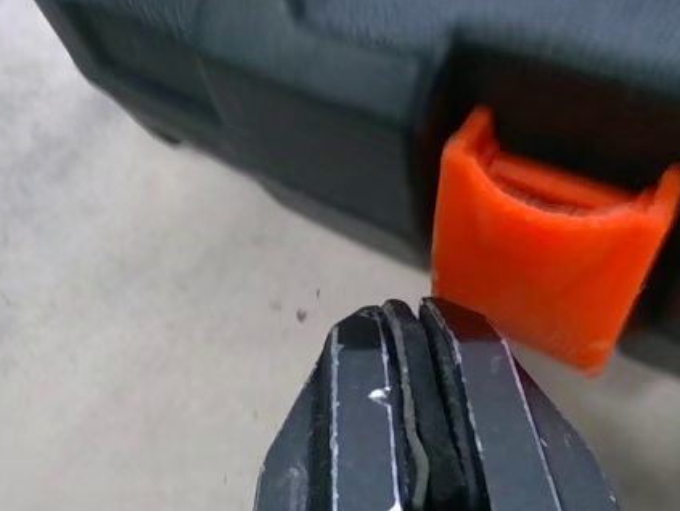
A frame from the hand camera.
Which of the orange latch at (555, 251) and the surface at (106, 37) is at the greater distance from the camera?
the surface at (106, 37)
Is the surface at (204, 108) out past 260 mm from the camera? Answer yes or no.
no
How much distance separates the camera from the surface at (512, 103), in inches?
roughly 3.2 in
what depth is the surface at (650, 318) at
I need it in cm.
roughly 8.7 cm
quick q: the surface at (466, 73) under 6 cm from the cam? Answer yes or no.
no
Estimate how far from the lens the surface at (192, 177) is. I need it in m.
roughly 0.154 m
